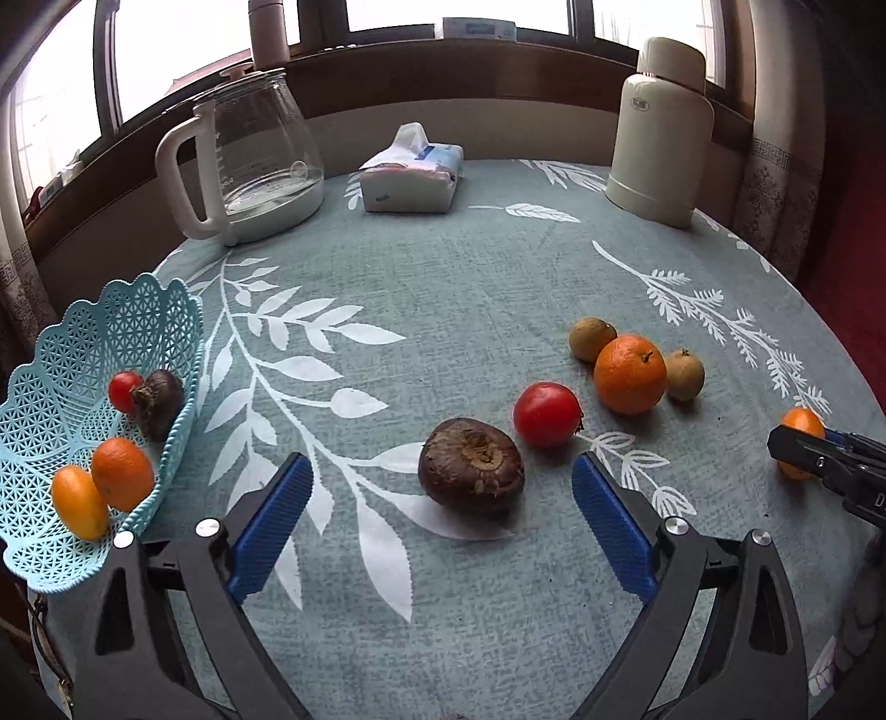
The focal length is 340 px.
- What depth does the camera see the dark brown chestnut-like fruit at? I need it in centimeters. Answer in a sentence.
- The dark brown chestnut-like fruit is at a depth of 11.9 cm.
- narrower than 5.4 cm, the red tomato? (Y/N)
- Y
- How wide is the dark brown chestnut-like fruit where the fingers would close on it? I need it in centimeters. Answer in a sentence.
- The width across the dark brown chestnut-like fruit works out to 4.1 cm.
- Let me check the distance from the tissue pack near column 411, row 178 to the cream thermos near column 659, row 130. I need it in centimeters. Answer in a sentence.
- Going straight from the tissue pack to the cream thermos covers 28.9 cm.
